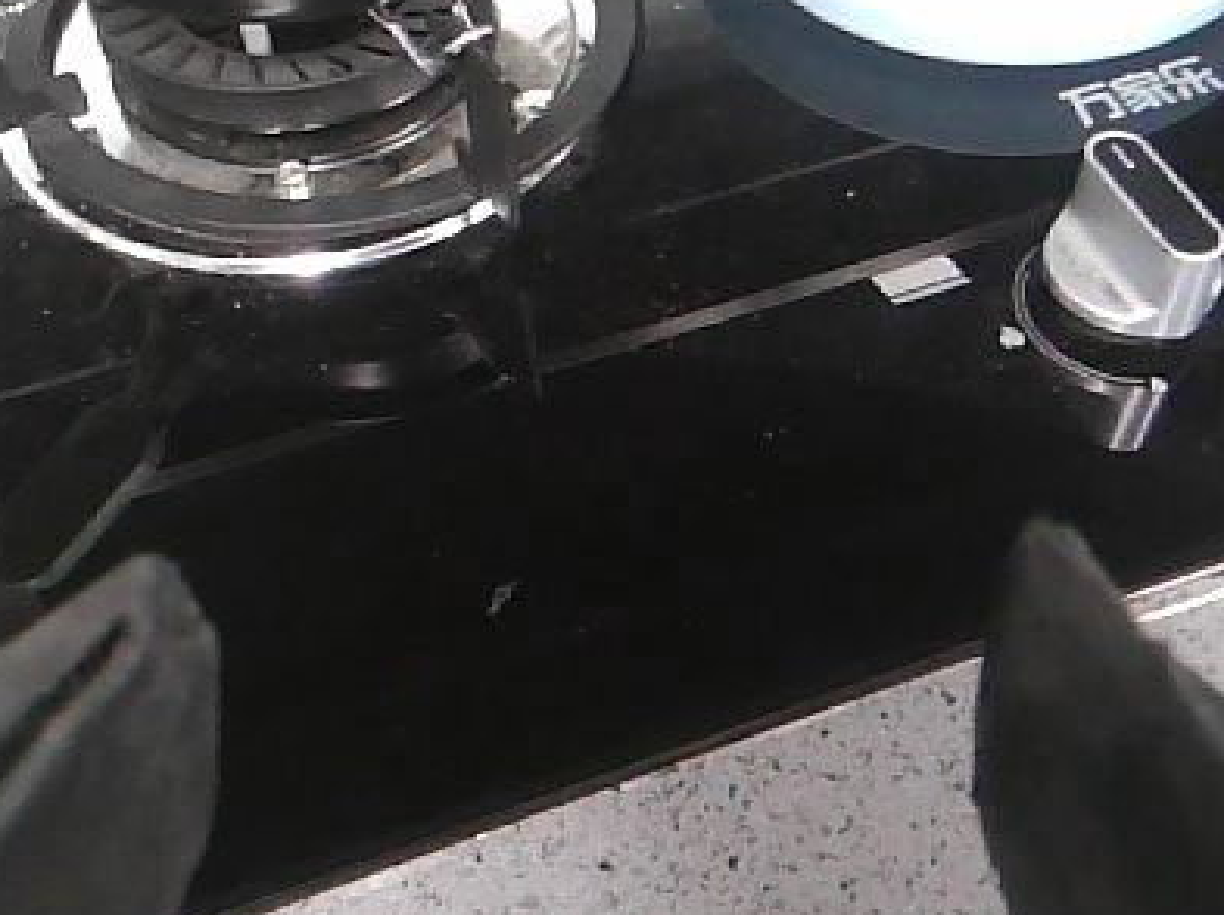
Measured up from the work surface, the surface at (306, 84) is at 3.8 cm.
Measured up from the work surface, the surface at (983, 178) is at 0.0 cm.
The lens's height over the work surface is 29.1 cm.
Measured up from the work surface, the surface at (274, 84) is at 3.8 cm.
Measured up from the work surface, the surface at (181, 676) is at 20.1 cm.
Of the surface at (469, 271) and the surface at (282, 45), the surface at (469, 271) is lower.
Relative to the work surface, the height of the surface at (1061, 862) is 19.4 cm.
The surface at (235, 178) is 1.6 cm above the work surface.
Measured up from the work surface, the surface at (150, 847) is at 19.6 cm.
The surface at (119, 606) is 20.7 cm above the work surface.
